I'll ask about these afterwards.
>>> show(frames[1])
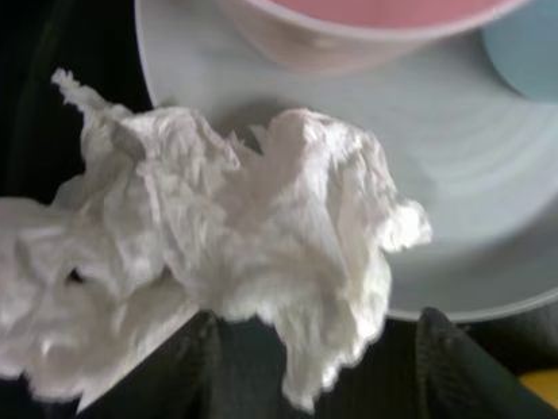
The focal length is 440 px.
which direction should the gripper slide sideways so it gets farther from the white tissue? right
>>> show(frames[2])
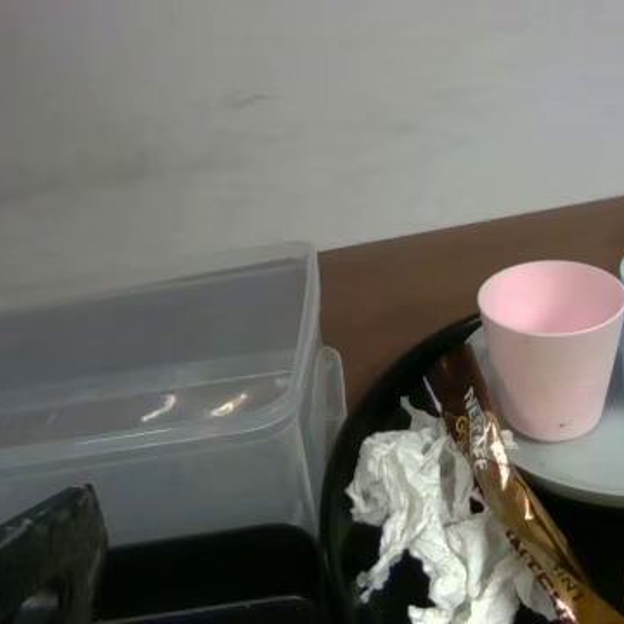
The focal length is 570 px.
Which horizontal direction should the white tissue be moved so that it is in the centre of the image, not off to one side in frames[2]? left
